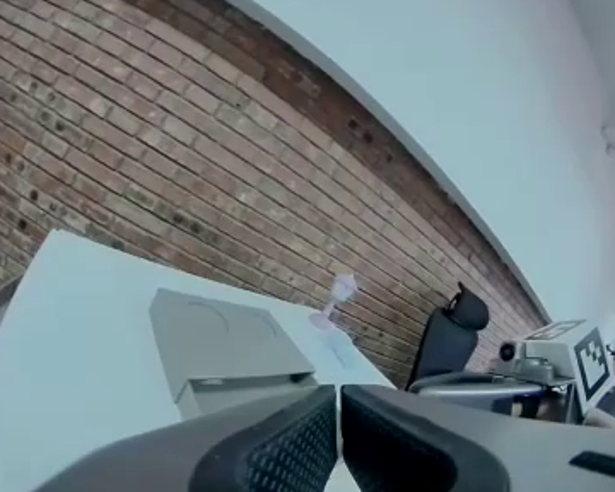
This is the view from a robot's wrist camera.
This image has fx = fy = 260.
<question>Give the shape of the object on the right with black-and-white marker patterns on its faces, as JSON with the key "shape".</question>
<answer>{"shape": "cube"}</answer>
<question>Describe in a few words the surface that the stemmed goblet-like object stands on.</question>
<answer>A white tabletop</answer>
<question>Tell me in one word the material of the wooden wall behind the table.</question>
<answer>Brick</answer>
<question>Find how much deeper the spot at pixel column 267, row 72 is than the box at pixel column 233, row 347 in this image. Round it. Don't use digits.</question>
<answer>thirty-seven centimetres</answer>
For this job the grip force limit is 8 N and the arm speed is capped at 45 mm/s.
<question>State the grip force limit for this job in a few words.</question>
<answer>8 N</answer>
